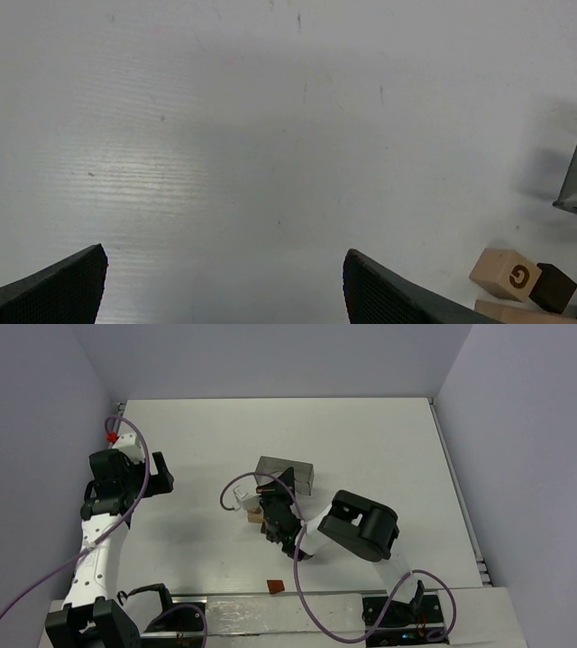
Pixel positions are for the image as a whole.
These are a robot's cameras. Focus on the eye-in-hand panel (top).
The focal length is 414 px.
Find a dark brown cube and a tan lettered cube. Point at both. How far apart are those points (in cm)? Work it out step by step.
Dark brown cube: pixel (553, 287), depth ≈ 32.4 cm
Tan lettered cube: pixel (505, 271), depth ≈ 30.5 cm
Difference across the image ≈ 5.3 cm
Depth difference = 32.4 - 30.5 = 1.9 cm
Total distance = √(difference across the image² + depth difference²) = √(5.3² + 1.9²) = 5.6 cm
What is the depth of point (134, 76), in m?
0.299
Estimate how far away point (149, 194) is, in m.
0.296
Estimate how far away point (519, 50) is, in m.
0.348
